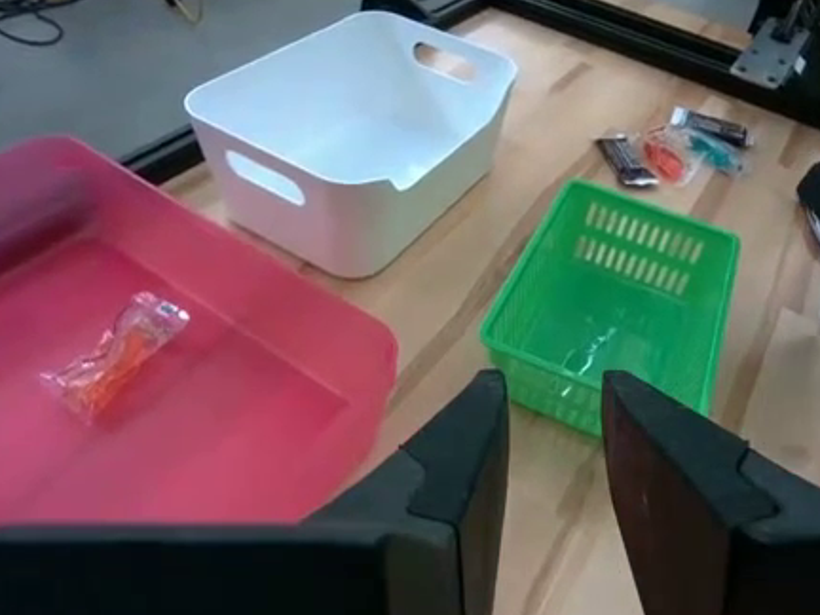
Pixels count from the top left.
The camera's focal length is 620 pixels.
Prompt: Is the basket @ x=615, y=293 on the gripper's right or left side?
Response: right

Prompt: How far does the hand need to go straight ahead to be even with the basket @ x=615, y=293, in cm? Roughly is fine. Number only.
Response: 28

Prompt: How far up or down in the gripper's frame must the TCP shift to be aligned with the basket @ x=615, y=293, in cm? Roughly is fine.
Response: 9 down

